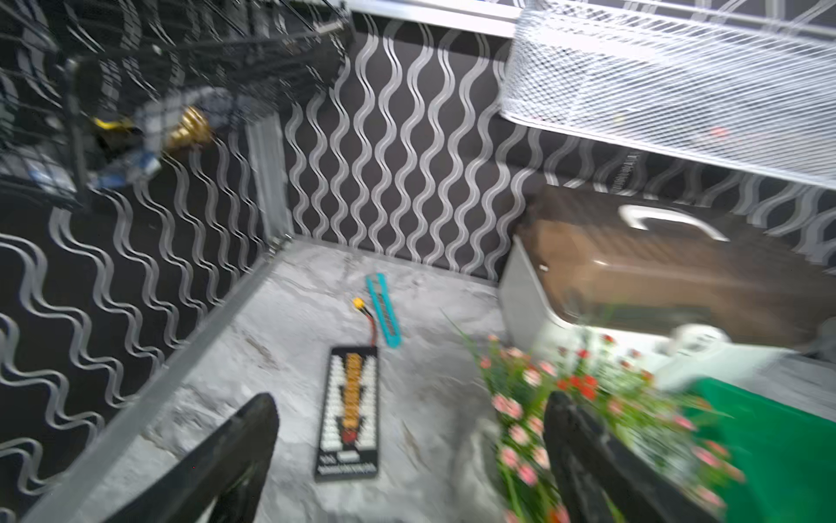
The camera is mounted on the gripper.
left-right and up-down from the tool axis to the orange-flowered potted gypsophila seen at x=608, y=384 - 178 millimetres right, 136 millimetres down.
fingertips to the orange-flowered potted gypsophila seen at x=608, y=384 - 256 millimetres.
